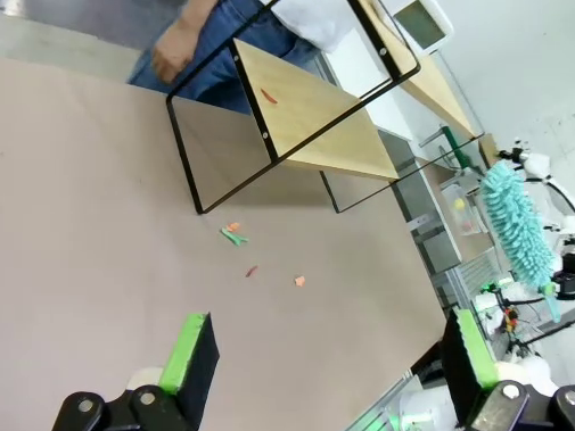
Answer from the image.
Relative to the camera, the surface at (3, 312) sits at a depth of 321 millimetres.
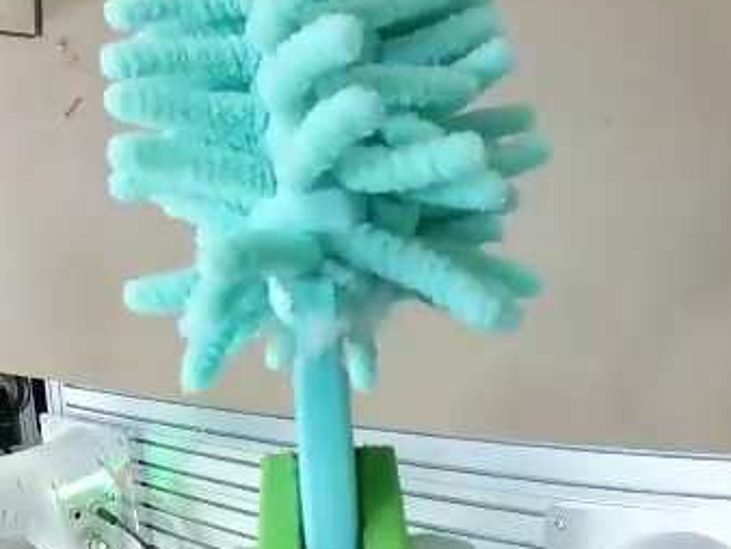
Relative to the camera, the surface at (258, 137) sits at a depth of 118 millimetres.
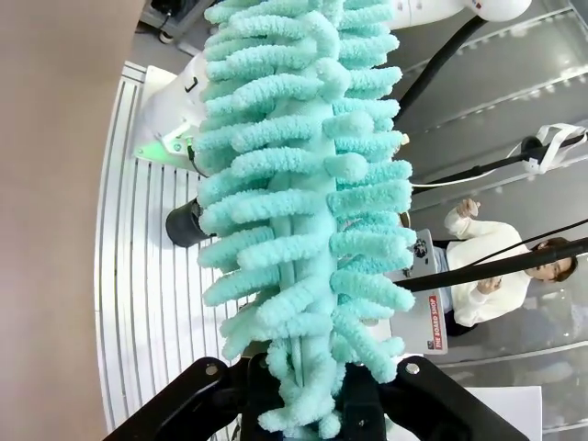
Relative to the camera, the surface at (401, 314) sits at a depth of 903 millimetres.
